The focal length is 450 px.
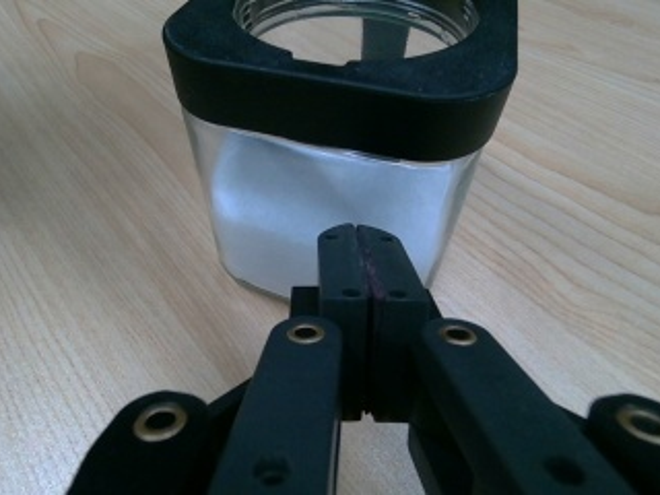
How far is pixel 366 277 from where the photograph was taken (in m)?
0.09

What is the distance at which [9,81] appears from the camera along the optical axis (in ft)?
0.76

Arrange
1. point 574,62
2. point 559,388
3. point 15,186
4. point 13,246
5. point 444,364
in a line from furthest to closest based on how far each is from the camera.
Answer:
point 574,62 → point 15,186 → point 13,246 → point 559,388 → point 444,364

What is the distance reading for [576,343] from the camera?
0.14m

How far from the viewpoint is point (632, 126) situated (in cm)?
21.5

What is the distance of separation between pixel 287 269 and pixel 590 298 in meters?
0.10

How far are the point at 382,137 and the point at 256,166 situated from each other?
34 millimetres

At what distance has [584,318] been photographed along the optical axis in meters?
0.14

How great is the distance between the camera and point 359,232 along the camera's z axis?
102 millimetres

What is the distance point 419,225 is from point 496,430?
63mm

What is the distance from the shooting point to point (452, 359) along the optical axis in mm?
67

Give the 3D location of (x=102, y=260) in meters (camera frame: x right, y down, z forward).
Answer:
(-0.080, 0.005, 0.155)

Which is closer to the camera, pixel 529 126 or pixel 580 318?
pixel 580 318

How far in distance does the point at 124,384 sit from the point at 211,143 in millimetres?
75

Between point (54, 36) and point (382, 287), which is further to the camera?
point (54, 36)

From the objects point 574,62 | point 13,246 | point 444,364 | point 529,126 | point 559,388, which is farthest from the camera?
point 574,62

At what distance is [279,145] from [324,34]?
0.20 m

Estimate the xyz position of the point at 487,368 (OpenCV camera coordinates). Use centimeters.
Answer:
(2.3, 1.7, 6.5)

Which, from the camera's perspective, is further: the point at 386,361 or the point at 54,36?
the point at 54,36

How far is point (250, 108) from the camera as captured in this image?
0.285 feet

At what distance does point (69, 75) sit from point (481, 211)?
22.2 cm

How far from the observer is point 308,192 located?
11.2 centimetres

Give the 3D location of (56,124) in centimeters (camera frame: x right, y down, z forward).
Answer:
(-12.9, -5.8, 20.6)
